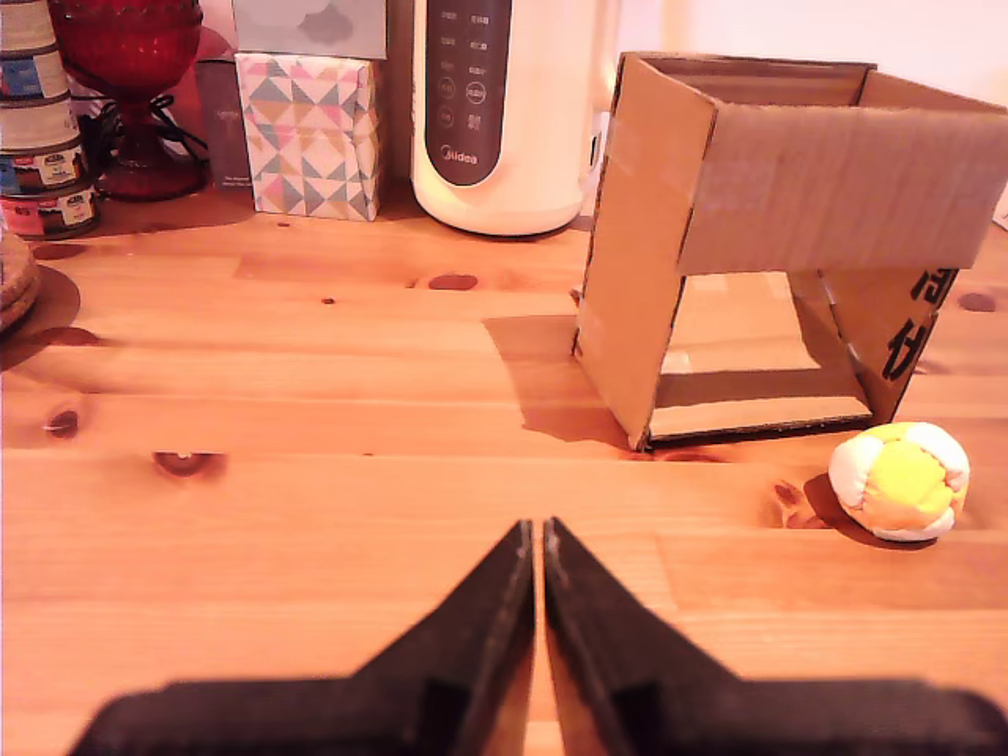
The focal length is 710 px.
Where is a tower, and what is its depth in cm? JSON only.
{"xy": [788, 207], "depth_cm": 30.3}
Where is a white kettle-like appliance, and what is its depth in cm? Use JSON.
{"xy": [504, 111], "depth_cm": 51.6}
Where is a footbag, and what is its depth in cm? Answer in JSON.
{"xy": [898, 481], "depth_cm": 31.5}
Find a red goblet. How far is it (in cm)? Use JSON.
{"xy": [131, 65], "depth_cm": 51.8}
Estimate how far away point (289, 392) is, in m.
0.396
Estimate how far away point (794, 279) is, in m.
0.425
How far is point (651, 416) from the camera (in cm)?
35.8
